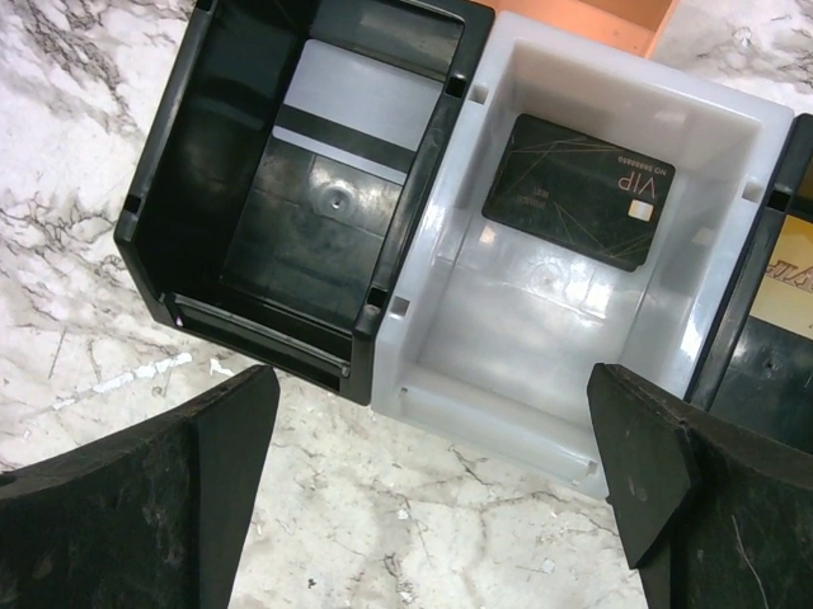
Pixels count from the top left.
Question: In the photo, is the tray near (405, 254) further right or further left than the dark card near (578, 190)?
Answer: left

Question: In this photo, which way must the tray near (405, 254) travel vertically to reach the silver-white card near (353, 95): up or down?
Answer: up

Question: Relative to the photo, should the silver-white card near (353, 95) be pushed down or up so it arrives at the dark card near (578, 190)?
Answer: down

